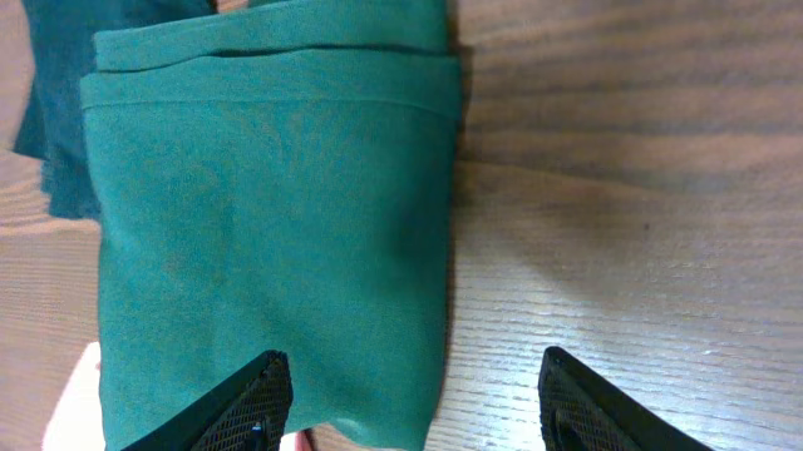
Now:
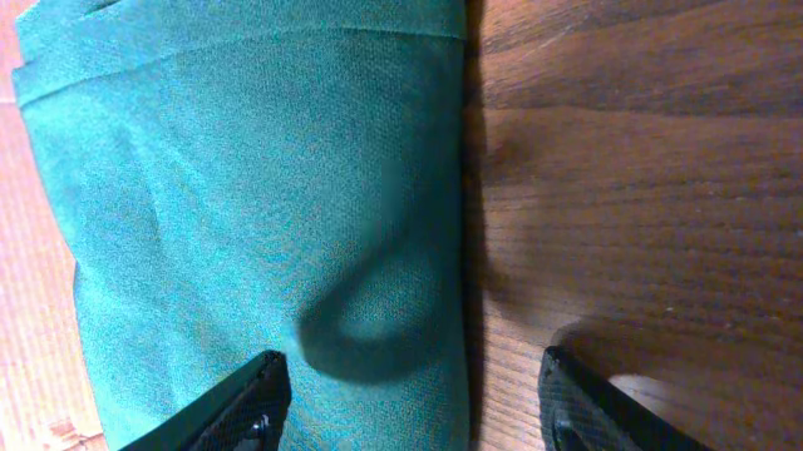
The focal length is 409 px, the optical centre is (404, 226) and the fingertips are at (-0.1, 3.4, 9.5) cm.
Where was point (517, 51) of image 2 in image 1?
[486, 134]
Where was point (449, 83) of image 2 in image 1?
[450, 147]
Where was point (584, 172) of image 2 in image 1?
[523, 200]
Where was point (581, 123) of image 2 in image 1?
[521, 177]
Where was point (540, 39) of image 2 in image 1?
[499, 129]
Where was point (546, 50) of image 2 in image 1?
[503, 137]
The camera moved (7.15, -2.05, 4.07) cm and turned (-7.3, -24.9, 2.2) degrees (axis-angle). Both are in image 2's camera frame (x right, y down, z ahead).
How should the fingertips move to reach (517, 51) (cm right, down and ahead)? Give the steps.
Match in image 1: (486, 134)
Lens distortion: small
Without the rotation = (486, 134) rotated by (7.3, 24.9, -2.2) degrees = (707, 41)
Parallax in x = 707 - 517 = 190 px
Pixels from centre = 707 - 404 = 303 px
Depth = (focal length * move right - pixels from centre * move ahead) / parallax = (409 * 7.15 - 303 * 4.07) / 190 = (2924.35 - 1233.21) / 190 = 1691.14 / 190 = 8.9 cm
Right of the camera = (x - centre x) * depth / focal length = (517 - 404) * 8.9 / 409 = 2.5 cm
Down from the camera = (y - centre y) * depth / focal length = (51 - 226) * 8.9 / 409 = -3.8 cm
From the fingertips = (right, down, depth) - fingertips = (2.5, -3.8, 8.9) - (-0.1, 3.4, 9.5) = (2.6, -7.2, -0.6) cm
If I closed now, would that point be between the fingertips? no
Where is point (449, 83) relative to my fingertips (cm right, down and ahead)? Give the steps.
Match in image 1: (450, 147)
Lens distortion: small
Without the rotation = (450, 147) rotated by (7.3, 24.9, -2.2) degrees = (654, 66)
Parallax in x = 654 - 449 = 205 px
Pixels from centre = 654 - 404 = 250 px
Depth = (focal length * move right - pixels from centre * move ahead) / parallax = (409 * 7.15 - 250 * 4.07) / 205 = (2924.35 - 1017.5) / 205 = 1906.85 / 205 = 9.3 cm
Right of the camera = (x - centre x) * depth / focal length = (449 - 404) * 9.3 / 409 = 1.0 cm
Down from the camera = (y - centre y) * depth / focal length = (83 - 226) * 9.3 / 409 = -3.3 cm
From the fingertips = (right, down, depth) - fingertips = (1.0, -3.3, 9.3) - (-0.1, 3.4, 9.5) = (1.1, -6.7, -0.2) cm
If I closed now, would that point be between the fingertips? no
